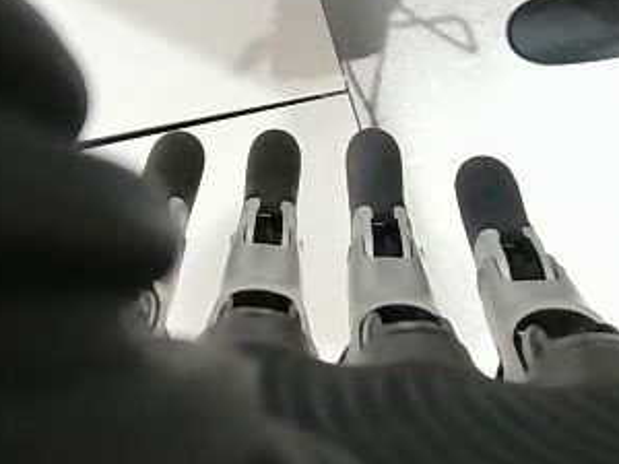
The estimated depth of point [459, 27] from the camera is 571 mm.
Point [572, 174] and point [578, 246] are 66 mm apart.
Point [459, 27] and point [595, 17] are 116 mm apart.
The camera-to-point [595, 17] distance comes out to 502 mm.
